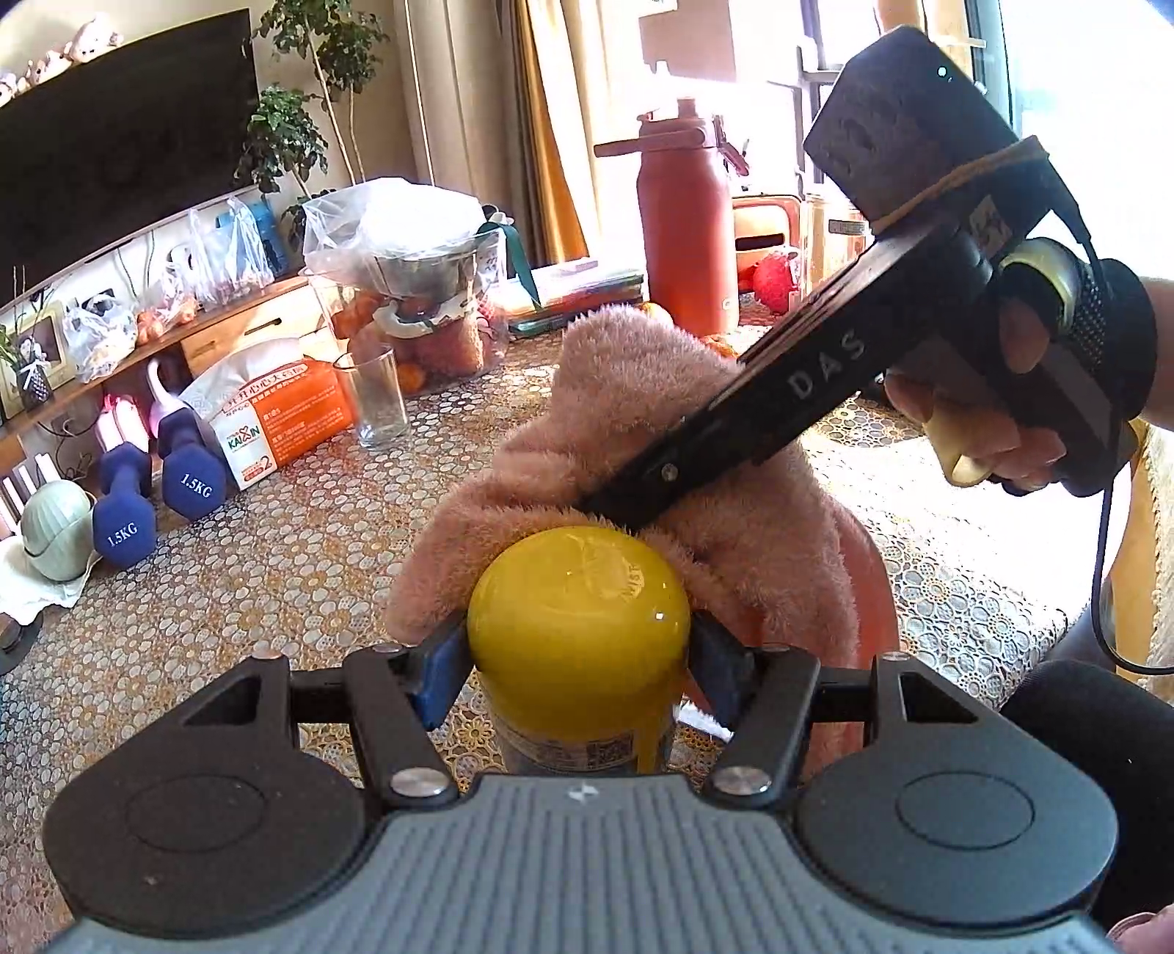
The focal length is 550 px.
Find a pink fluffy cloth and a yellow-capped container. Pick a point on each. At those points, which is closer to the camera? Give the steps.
Pink fluffy cloth: at (646, 410), depth ≈ 15.9 cm
Yellow-capped container: at (579, 624), depth ≈ 11.7 cm
Comparison: 11.7 < 15.9
Closer: yellow-capped container
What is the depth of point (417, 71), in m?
1.29
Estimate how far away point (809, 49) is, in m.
1.94
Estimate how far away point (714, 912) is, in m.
0.04
